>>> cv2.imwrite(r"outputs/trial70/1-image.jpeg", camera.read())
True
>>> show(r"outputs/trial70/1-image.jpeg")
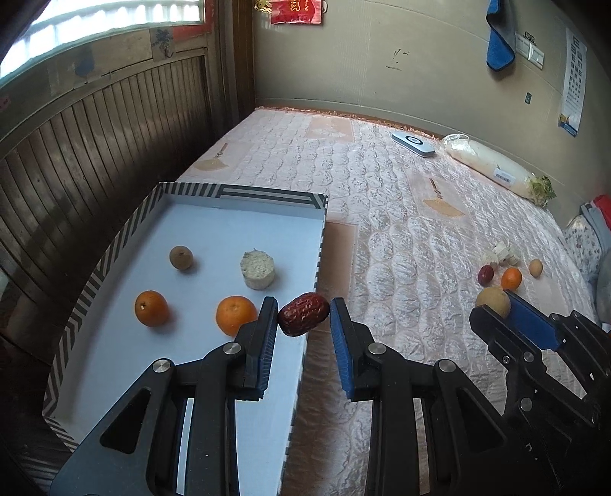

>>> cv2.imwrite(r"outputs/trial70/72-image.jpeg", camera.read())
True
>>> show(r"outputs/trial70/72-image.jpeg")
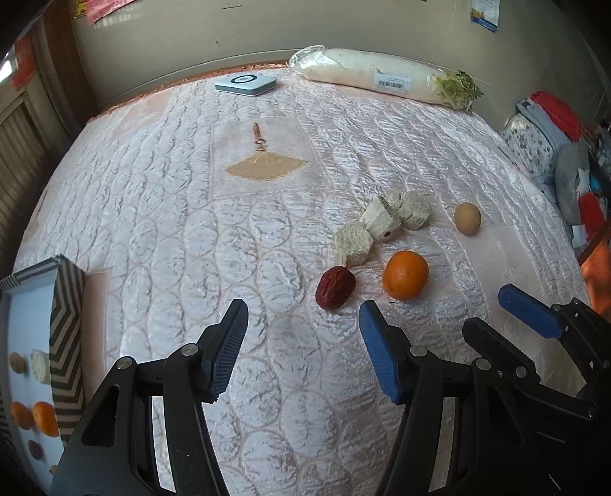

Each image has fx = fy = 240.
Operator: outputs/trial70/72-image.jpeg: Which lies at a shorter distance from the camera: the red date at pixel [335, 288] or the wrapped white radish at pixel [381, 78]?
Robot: The red date
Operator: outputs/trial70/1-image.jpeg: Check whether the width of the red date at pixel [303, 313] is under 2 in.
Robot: Yes
